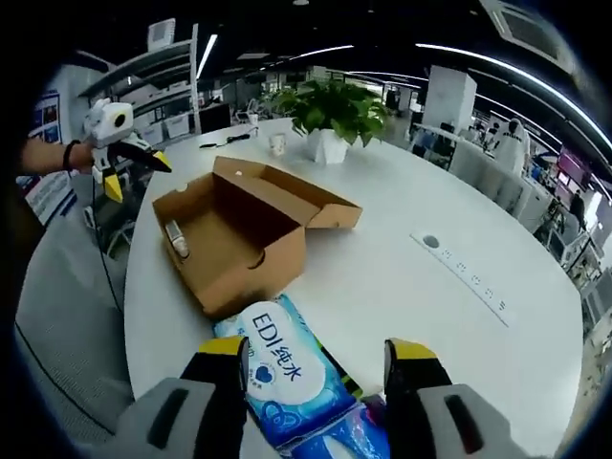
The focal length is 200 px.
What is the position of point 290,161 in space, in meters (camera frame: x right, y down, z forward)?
(-0.089, -0.301, 0.658)

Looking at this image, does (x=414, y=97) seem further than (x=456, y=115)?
Yes

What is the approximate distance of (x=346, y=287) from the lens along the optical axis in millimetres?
294

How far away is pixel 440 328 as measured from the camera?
24.0 centimetres

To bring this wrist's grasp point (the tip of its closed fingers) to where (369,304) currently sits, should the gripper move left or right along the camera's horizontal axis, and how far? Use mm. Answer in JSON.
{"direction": "right", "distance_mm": 66}

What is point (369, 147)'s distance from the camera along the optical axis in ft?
2.823

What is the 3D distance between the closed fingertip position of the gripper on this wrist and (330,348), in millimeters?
119

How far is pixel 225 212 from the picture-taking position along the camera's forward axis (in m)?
0.406

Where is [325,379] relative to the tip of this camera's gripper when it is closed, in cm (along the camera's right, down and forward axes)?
(-0.3, 5.6, 1.7)

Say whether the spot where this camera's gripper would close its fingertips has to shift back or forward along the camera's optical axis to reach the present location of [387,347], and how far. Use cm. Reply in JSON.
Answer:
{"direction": "back", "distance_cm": 2.9}

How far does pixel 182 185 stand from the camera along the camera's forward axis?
532 millimetres

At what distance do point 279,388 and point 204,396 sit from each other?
0.105m

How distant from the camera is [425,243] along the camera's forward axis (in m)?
0.375

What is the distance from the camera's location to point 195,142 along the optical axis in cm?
100.1

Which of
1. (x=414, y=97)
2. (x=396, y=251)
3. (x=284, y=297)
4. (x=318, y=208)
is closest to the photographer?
(x=284, y=297)

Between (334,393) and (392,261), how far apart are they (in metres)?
0.250

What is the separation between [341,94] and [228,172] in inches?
15.40

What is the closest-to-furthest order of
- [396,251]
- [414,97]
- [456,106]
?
[396,251] < [456,106] < [414,97]

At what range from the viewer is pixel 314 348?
0.571 ft

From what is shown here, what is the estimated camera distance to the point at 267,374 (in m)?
0.141

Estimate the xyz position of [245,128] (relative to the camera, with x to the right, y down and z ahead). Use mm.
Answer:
(-494, -833, 1180)

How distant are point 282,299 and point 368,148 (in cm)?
87.1

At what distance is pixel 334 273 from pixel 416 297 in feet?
0.451

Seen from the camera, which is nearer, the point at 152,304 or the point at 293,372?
the point at 293,372

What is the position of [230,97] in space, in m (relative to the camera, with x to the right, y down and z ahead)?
(-2.544, -4.514, 4.428)

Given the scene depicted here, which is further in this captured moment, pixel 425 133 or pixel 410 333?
pixel 425 133

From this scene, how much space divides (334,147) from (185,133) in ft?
6.559
